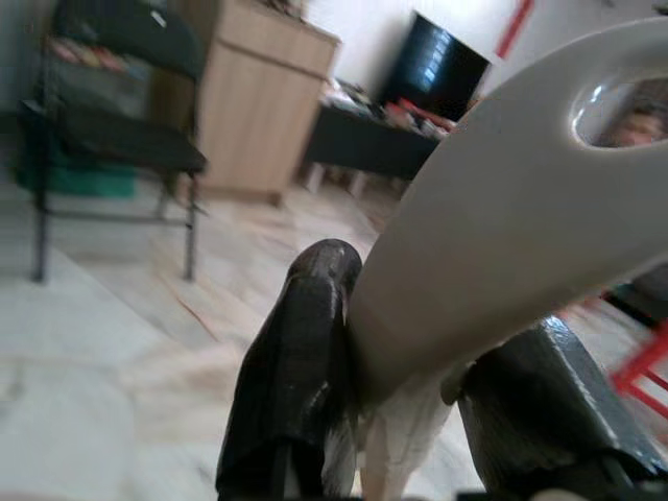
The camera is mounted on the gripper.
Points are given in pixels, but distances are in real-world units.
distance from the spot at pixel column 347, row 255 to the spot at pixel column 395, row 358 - 2.7 cm
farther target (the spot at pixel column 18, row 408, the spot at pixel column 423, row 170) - The spot at pixel column 18, row 408
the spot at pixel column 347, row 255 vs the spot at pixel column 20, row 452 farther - The spot at pixel column 20, row 452
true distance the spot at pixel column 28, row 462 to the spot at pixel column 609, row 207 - 102.5 cm
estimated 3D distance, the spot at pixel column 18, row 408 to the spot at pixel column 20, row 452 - 8.9 cm
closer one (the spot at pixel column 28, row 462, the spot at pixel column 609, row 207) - The spot at pixel column 609, row 207
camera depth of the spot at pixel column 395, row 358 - 6.5 cm
